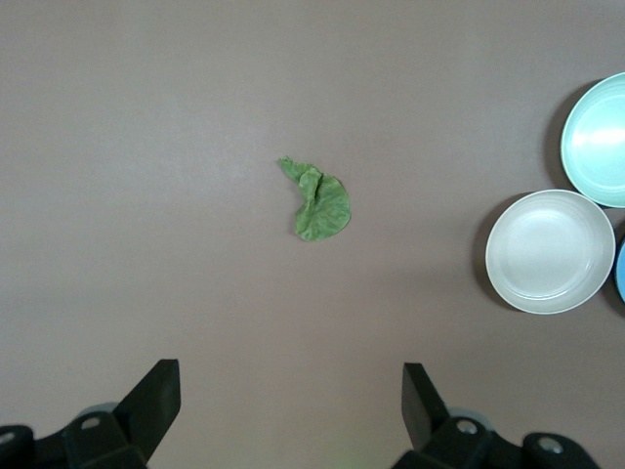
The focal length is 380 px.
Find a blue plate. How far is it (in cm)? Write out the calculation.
Location: (593, 134)
Endpoints: (592, 88), (592, 199)
Size in pixels = 199 - 88 = 111 px
Physical size ≈ 16.4 cm
Distance = focal length × physical size / size in pixels = 380 × 16.4 / 111 = 56.1 cm
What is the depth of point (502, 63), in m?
0.57
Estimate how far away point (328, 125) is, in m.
0.60
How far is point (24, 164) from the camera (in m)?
0.62
